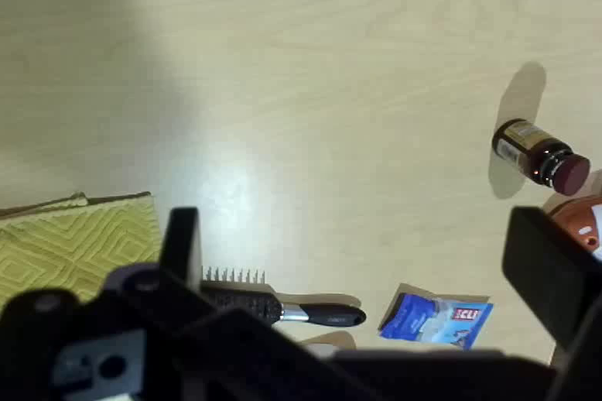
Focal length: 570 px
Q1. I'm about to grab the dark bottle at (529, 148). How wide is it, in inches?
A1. 1.8 in.

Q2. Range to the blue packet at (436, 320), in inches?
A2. 27.3 in.

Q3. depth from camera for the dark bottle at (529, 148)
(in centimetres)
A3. 56.0 cm.

